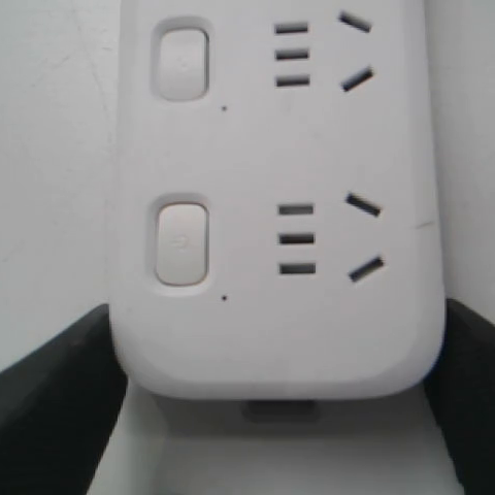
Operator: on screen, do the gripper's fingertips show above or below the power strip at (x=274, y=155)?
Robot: The gripper's fingertips appear below the power strip at (x=274, y=155) in the image.
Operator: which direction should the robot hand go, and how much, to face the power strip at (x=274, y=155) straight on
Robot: I'd say 0.0 inches to the left and 1.9 inches up.
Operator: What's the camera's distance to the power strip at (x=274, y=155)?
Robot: About 3.9 inches.
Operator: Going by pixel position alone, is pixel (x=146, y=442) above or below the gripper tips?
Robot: In the image, pixel (x=146, y=442) is below the gripper tips.
